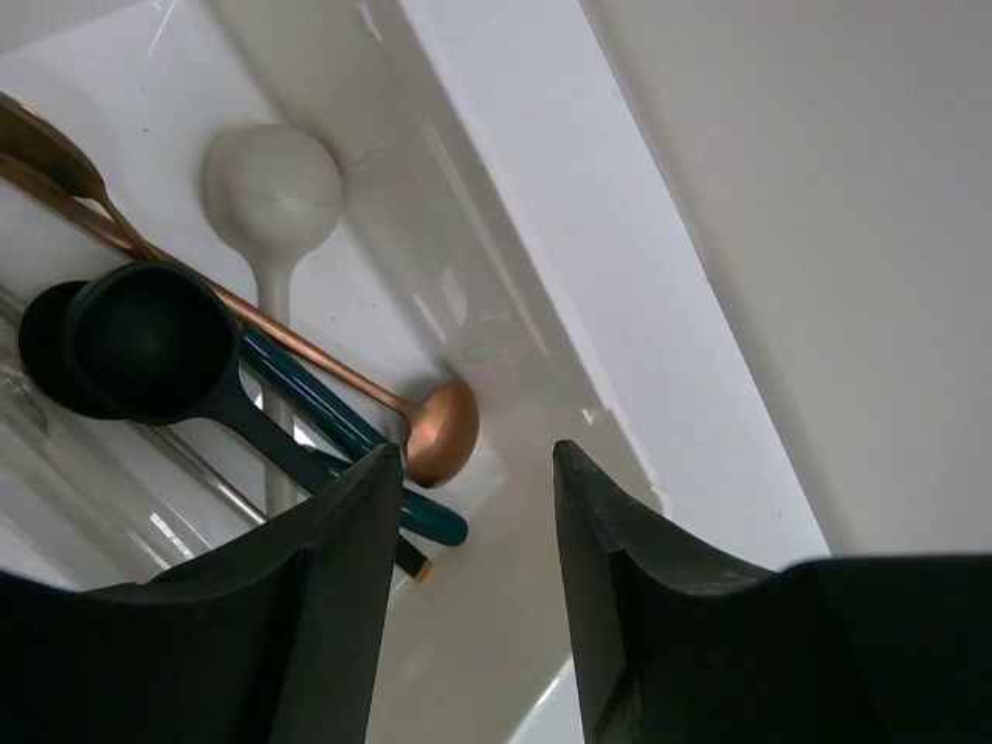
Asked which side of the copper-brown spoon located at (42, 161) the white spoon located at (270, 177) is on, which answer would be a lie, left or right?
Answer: Left
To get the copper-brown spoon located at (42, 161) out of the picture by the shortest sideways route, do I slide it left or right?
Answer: Left
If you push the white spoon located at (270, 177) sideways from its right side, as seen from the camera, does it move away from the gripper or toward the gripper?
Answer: Away from the gripper
